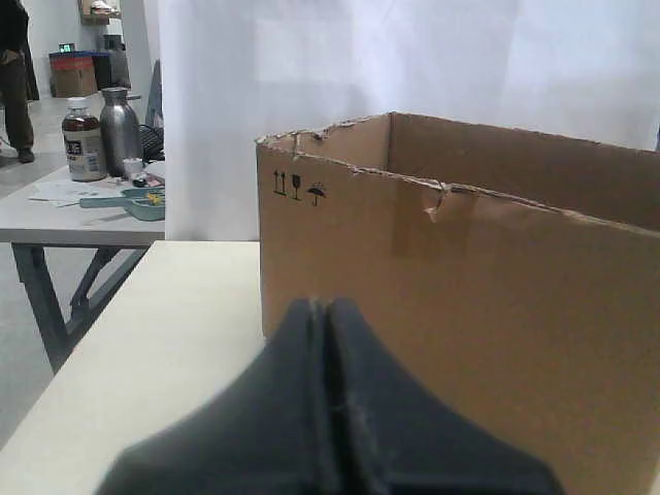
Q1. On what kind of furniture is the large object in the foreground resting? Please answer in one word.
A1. Table

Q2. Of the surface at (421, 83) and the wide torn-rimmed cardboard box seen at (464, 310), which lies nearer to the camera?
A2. wide torn-rimmed cardboard box seen at (464, 310)

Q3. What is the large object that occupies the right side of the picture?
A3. It is an open brown cardboard box with a rough, torn rim.

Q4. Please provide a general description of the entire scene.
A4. A large open cardboard box with a torn rim rests on a pale table, with the dark gripper visible in the foreground. Behind it is a white partition, and to the left another table holds a brown bottle with a white cap, a metallic bottle and a teal item with a handle. A partly visible person stands in the background at the far left.

